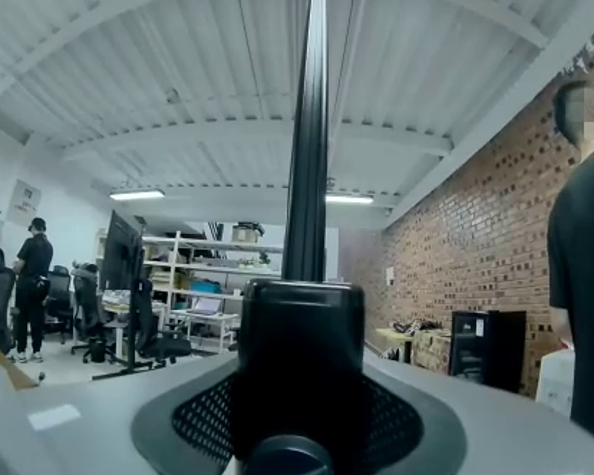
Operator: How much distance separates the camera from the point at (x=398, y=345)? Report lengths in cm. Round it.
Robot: The point at (x=398, y=345) sits about 212 cm away.
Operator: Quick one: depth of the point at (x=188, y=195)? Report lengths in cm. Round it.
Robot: Approximately 304 cm.
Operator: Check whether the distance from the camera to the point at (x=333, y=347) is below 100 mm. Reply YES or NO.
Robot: YES
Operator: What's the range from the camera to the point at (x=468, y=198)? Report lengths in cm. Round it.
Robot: About 150 cm.
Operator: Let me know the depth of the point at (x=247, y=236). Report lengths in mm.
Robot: Maybe 2777 mm.
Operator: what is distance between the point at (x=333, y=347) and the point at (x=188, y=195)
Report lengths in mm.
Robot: Estimated: 3455 mm.
